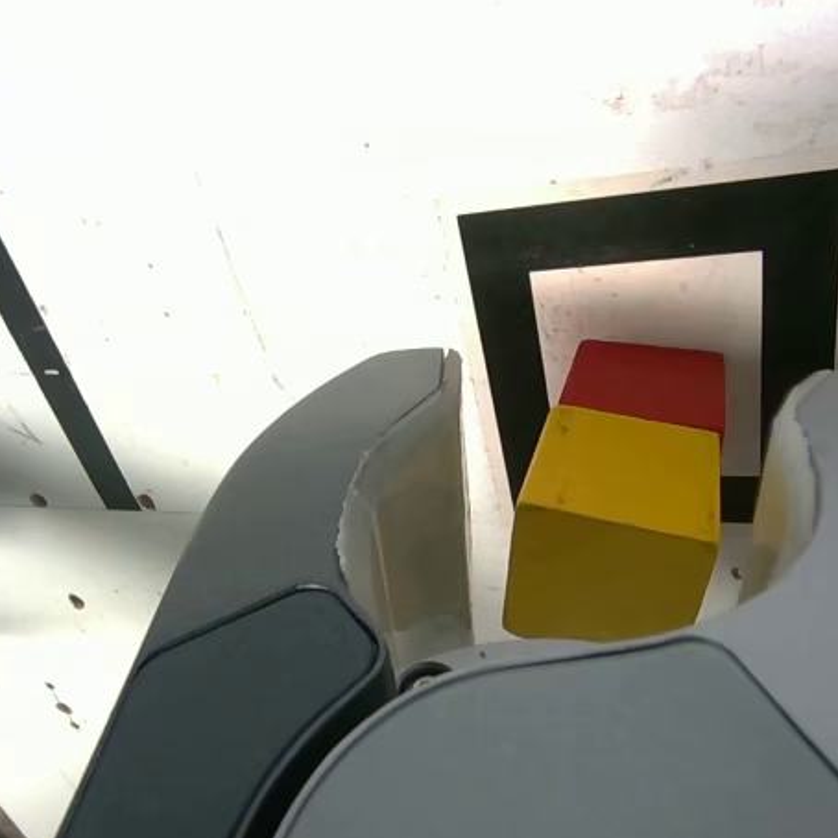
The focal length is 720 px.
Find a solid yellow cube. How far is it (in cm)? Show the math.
Position in the image: (615, 538)
Edges: (515, 516), (716, 547)
Apparent size = sqrt((716 - 515)^2 + (547 - 516)^2) = 203 px
Actual size ≈ 4.0 cm
Depth = focal length * actual size / apparent size = 720 * 4.0 / 203 = 14.2 cm
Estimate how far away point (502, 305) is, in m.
0.21
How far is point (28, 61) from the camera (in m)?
0.21
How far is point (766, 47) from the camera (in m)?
0.16
